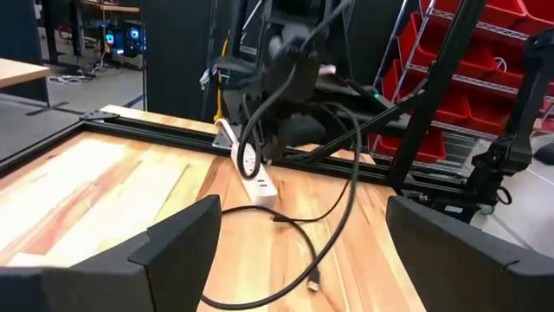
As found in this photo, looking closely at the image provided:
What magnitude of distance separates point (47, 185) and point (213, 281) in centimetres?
31.5

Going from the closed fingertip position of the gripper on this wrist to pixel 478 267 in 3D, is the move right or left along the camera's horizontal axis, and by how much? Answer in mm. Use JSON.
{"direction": "right", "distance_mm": 36}

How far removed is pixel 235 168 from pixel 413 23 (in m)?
1.93

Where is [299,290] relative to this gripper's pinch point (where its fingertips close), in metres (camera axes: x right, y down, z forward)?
(0.015, 0.153, 0.254)

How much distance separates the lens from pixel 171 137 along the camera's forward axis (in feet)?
2.12

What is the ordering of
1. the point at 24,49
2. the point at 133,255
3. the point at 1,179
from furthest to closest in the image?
the point at 24,49 → the point at 1,179 → the point at 133,255

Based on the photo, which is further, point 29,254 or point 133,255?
point 29,254

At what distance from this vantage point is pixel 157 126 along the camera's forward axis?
2.208 ft

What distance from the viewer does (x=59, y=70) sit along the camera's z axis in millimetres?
3425

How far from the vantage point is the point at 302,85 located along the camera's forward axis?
0.33 metres

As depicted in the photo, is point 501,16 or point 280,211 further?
point 501,16

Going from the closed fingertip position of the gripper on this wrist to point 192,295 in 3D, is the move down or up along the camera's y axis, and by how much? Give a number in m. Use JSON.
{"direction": "down", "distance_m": 0.021}

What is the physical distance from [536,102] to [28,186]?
39.45 inches

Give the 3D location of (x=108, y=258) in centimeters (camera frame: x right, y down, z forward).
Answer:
(-3.7, 2.2, 6.0)

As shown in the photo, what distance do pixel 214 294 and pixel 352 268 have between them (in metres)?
0.21

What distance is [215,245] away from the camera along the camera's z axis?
0.10 m

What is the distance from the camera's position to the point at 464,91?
205.5 cm

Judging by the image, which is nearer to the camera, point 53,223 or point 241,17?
point 53,223

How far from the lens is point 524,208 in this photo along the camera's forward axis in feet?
8.14

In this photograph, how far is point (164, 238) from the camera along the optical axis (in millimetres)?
70

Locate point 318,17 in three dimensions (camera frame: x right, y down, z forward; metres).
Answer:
(0.049, -0.178, 0.353)

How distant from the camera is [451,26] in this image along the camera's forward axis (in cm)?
55.3

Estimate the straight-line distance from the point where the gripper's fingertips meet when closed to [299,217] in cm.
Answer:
40.5

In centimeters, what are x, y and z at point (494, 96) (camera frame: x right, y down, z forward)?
(160.2, -46.2, 206.5)

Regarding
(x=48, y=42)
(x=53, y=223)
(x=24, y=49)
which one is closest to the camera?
(x=53, y=223)

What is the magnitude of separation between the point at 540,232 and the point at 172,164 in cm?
302.6

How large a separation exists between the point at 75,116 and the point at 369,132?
282.8 cm
